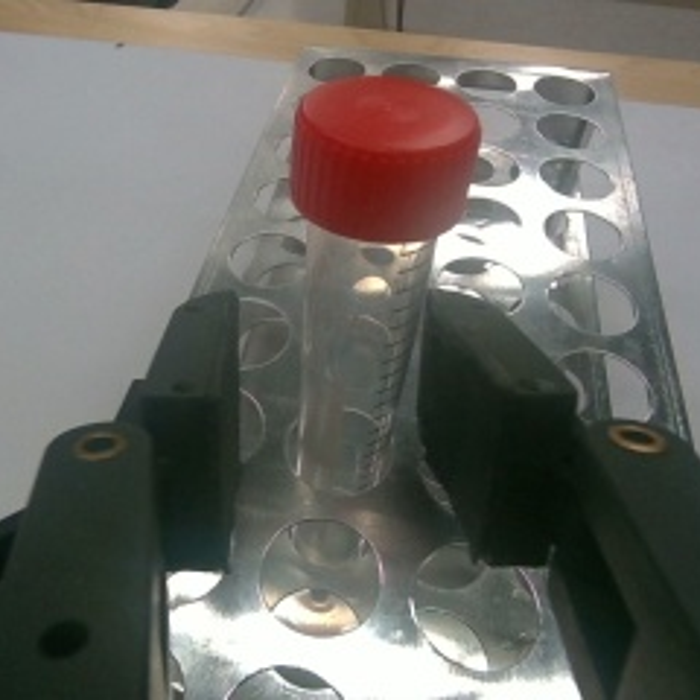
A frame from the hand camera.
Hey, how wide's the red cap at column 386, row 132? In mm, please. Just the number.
18
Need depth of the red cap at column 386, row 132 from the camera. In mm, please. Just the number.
62
